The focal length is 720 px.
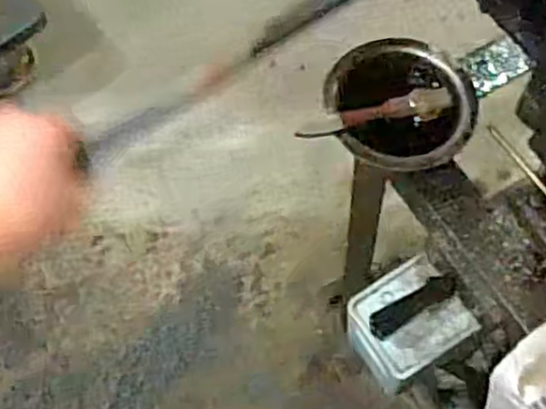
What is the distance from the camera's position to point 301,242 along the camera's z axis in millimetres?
1477

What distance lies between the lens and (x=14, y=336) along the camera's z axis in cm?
140.2

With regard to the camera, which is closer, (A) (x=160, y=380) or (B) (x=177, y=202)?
(A) (x=160, y=380)

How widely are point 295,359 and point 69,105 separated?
0.820 m

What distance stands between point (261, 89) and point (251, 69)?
64 mm

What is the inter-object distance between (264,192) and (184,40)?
572 mm

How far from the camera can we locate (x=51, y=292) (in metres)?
1.440

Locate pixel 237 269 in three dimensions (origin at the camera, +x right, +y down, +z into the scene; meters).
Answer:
(-0.068, 0.124, 1.405)

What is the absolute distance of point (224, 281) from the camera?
1.399m

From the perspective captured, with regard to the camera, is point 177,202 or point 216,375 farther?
point 177,202

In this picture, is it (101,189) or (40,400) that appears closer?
(40,400)

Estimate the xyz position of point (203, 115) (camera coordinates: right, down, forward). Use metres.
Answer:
(-0.152, -0.197, 1.613)

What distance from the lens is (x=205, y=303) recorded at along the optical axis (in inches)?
54.67

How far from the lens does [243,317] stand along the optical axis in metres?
1.373

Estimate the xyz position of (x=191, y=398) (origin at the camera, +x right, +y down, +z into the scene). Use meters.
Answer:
(-0.145, 0.349, 1.323)

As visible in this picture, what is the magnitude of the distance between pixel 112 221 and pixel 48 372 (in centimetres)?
30.5

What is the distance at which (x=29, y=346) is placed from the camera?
139.4 centimetres

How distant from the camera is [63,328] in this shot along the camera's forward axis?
4.618ft

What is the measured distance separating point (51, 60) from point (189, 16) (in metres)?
0.342

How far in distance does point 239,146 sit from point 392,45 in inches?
34.88

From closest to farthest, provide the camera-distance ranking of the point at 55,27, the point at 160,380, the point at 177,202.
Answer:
the point at 160,380, the point at 177,202, the point at 55,27

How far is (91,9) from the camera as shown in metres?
1.738

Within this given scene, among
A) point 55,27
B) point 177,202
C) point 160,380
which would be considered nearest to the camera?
point 160,380
